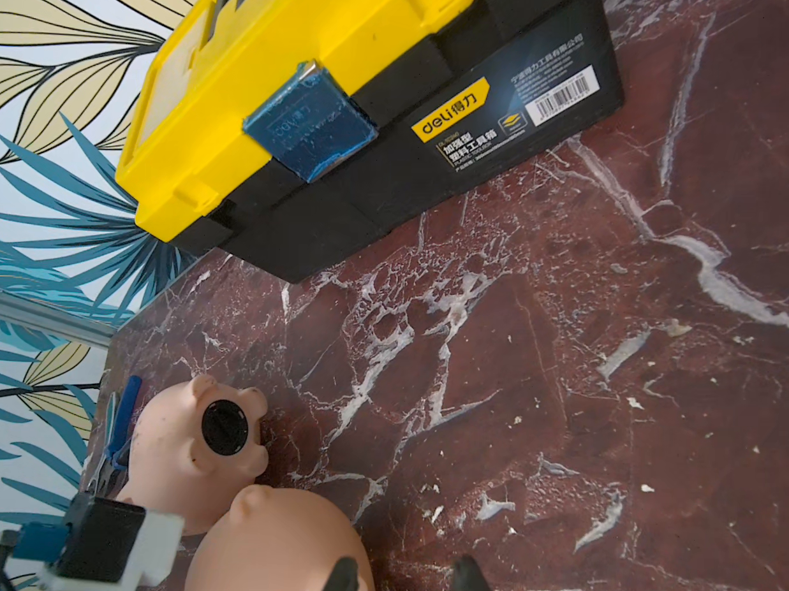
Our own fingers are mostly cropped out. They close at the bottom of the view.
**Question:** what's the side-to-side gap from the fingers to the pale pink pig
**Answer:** Left: 178mm.

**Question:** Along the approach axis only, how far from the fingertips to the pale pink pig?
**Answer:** 190mm.

